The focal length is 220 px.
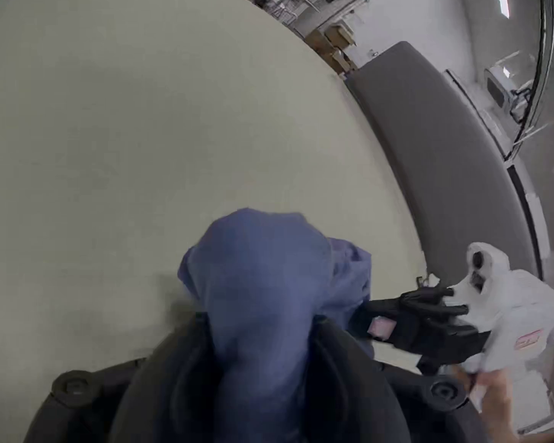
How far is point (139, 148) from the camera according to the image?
14.2 centimetres

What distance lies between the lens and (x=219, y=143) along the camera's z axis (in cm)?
20.6

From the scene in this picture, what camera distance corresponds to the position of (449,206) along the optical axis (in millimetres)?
726

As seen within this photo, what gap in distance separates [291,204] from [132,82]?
220mm

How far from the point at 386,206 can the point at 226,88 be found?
51.9 centimetres

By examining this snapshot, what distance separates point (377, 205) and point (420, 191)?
0.51 m

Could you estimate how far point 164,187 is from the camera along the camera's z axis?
0.15 meters

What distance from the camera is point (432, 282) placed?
702 mm

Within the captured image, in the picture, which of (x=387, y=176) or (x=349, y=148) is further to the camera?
(x=387, y=176)

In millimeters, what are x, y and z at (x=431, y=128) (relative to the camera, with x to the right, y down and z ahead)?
(718, -418, 775)

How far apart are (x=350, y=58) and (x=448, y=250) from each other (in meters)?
7.18

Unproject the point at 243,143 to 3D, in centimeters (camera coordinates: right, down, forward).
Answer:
(-3.7, -8.8, 23.1)

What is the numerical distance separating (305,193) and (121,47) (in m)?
0.30

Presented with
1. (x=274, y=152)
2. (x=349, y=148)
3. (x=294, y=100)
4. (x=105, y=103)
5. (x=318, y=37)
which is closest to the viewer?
(x=105, y=103)

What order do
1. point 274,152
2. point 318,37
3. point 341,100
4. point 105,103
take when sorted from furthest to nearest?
point 318,37, point 341,100, point 274,152, point 105,103

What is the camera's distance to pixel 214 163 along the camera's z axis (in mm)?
192

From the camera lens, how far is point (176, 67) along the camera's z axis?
0.20 m

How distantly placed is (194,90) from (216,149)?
0.283ft

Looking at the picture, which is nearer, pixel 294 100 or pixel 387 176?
pixel 294 100

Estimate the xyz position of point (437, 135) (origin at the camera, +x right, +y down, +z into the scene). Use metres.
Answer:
(0.731, -0.380, 0.757)

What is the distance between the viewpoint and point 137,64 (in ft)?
0.52

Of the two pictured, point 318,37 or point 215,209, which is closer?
point 215,209

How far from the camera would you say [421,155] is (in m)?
0.82
